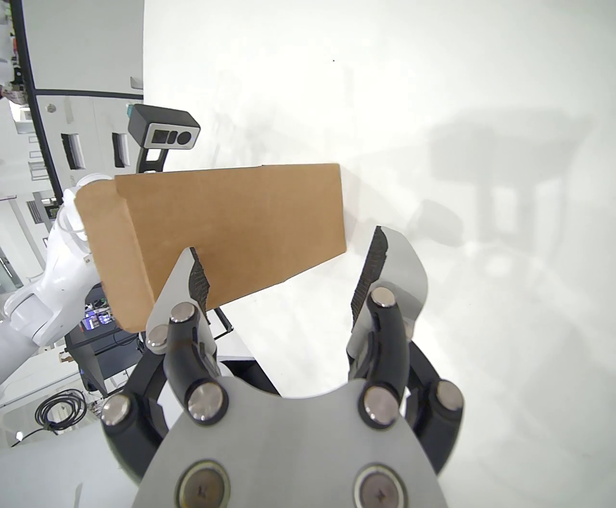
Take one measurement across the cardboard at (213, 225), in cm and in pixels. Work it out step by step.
Real span ≈ 17.5 cm
Edges: (96, 263), (340, 186)
Span in the image = √((340 - 96)² + (263 - 186)²) = 256 px
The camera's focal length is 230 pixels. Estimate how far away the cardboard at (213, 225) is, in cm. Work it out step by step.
Depth = focal length × real span / span in the image = 230 × 17.5 / 256 = 15.7 cm
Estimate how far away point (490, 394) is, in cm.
15.8
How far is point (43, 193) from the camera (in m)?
4.030
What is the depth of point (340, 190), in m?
0.206
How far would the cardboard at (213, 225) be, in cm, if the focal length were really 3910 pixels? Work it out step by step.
Depth = focal length × real span / span in the image = 3910 × 17.5 / 256 = 267.3 cm
